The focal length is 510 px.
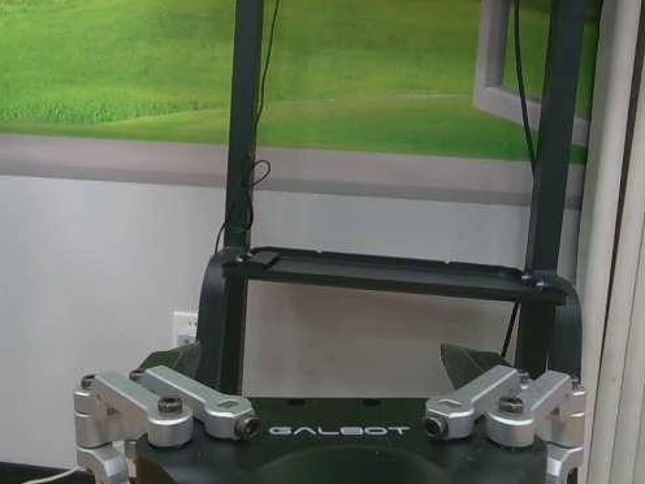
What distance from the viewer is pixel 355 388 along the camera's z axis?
1.030 metres

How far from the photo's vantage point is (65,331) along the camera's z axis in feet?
3.406

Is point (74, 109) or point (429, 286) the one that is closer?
point (429, 286)

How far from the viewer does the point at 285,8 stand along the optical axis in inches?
37.45

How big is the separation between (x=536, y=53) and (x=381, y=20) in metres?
0.289

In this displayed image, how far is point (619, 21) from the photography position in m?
0.827

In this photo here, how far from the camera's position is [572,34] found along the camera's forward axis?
2.654 feet

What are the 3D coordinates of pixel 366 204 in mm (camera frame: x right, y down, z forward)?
(82, -71, 989)

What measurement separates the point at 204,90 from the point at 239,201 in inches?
10.29

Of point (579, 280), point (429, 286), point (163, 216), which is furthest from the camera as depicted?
point (163, 216)

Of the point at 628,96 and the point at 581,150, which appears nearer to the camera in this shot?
the point at 628,96

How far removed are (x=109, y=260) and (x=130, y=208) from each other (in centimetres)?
11.7

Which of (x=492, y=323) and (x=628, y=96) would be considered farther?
(x=492, y=323)

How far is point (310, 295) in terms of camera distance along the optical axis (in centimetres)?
101.3

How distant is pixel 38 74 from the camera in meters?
0.980

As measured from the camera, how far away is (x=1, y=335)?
3.428 ft

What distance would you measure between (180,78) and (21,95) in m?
0.330

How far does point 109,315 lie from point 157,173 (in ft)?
1.020

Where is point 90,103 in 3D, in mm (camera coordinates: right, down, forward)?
(-461, -275, 983)

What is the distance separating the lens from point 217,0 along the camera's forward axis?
0.953 metres

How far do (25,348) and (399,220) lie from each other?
2.704 feet

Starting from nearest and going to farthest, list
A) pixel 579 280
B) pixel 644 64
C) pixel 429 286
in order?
pixel 429 286 → pixel 644 64 → pixel 579 280

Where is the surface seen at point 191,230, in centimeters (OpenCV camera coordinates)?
(-26.1, -2.2, 100.4)
